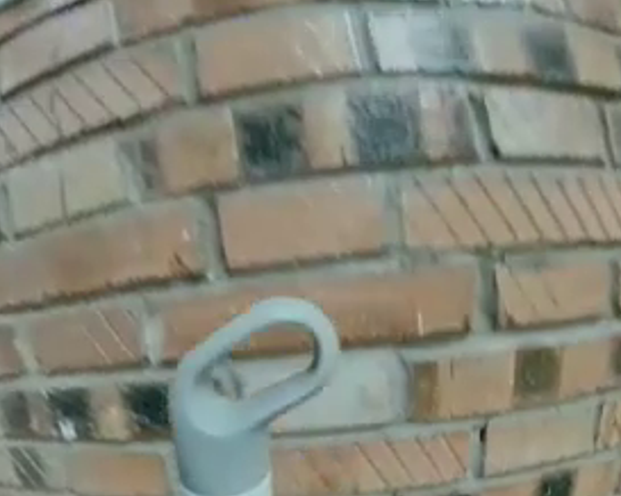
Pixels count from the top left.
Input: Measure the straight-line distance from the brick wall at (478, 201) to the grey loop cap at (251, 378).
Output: about 20.6 centimeters
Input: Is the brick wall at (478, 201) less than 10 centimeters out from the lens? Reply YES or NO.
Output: NO
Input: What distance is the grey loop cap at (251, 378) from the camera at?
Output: about 23.1 centimeters
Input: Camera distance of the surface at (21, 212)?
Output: about 22.8 centimeters
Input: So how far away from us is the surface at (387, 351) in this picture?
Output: about 23.7 centimeters
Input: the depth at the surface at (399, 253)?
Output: about 24.1 centimeters
